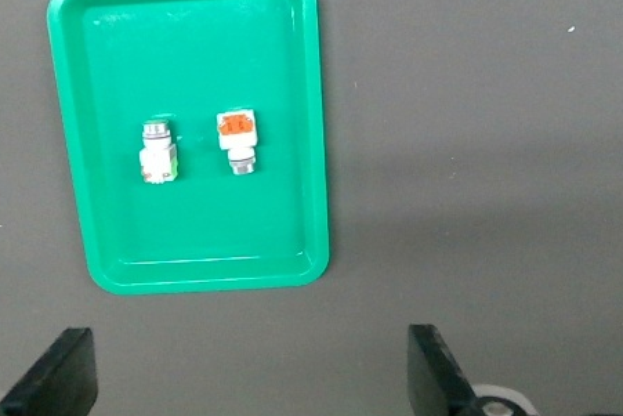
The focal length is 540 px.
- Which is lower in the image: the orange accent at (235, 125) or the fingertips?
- the fingertips
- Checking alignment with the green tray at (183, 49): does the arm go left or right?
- left
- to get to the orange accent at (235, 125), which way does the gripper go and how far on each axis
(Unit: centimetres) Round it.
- left 4 cm, then up 6 cm, then forward 39 cm
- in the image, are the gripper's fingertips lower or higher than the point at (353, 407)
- higher
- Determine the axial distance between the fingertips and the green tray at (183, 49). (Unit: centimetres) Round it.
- 40 cm
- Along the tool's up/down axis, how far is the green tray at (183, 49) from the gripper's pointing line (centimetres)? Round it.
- up 14 cm
